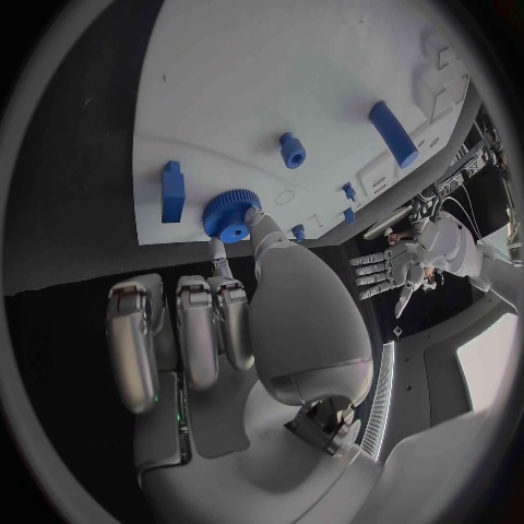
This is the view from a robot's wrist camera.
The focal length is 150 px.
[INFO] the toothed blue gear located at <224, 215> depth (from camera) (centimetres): 12.9
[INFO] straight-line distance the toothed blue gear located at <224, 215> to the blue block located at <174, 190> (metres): 0.060
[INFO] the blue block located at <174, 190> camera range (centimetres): 7.1
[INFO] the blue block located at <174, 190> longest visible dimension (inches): 1.2
